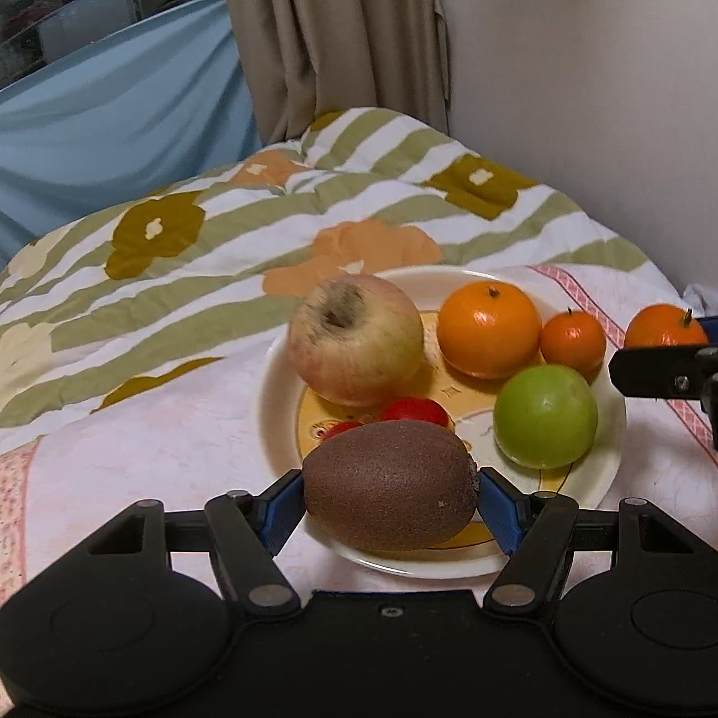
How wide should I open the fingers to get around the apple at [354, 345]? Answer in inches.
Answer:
approximately 2.8in
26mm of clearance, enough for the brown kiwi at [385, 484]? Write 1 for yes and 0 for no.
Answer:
0
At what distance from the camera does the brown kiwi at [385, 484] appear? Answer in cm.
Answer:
approximately 13.1cm
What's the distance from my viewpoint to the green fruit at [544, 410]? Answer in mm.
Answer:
approximately 180mm
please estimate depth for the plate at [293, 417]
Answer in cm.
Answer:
approximately 23.1cm
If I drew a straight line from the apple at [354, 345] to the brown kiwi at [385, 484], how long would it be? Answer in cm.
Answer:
approximately 8.3cm
